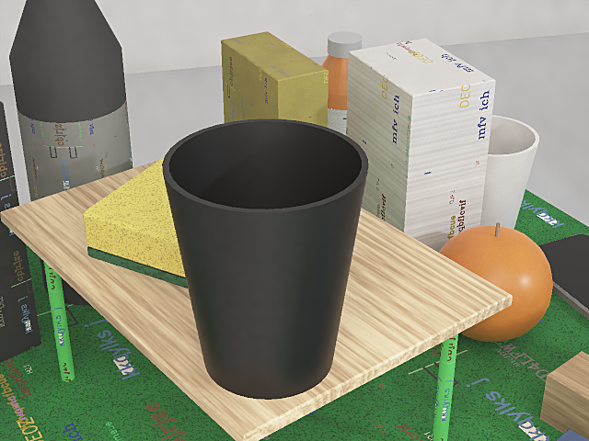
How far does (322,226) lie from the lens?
416 mm

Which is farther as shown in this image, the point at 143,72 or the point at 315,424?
the point at 143,72

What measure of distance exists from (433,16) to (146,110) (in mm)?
1152

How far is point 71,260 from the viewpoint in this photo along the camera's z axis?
22.60 inches

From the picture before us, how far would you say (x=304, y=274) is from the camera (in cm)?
42.7

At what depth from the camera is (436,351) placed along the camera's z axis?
70.2cm

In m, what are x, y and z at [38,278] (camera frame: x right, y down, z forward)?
(-0.200, 0.046, 0.781)

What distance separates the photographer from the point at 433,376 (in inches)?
26.73

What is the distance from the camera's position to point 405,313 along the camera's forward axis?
52.9cm

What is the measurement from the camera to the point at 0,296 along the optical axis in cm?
66.9

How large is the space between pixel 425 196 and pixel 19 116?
28.9 cm

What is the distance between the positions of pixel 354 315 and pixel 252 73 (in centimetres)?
25.4

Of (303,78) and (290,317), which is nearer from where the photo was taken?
(290,317)

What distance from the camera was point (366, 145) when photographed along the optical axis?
747mm

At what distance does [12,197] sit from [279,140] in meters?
0.240

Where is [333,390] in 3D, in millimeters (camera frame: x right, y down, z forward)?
(19, 81, 477)

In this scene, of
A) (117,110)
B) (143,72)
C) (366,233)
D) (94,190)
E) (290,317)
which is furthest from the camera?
(143,72)
